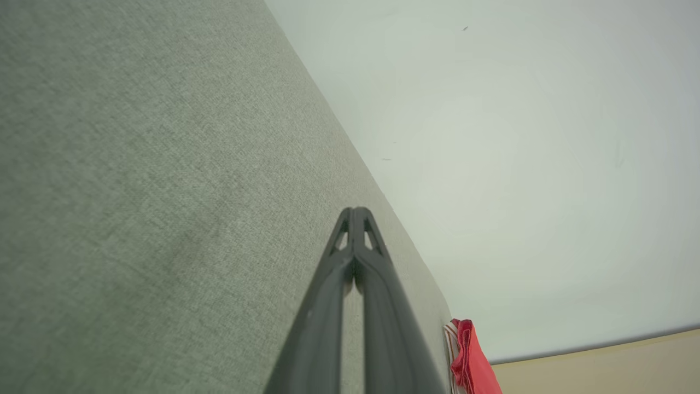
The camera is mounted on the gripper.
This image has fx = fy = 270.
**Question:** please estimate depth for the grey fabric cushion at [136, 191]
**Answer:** 10.7 centimeters

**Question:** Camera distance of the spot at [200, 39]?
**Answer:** 16.7 centimeters

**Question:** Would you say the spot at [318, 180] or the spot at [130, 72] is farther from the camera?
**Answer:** the spot at [318, 180]

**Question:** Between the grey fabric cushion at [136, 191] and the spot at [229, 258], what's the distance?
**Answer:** 5.1 centimeters

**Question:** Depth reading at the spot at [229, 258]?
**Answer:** 13.5 centimeters

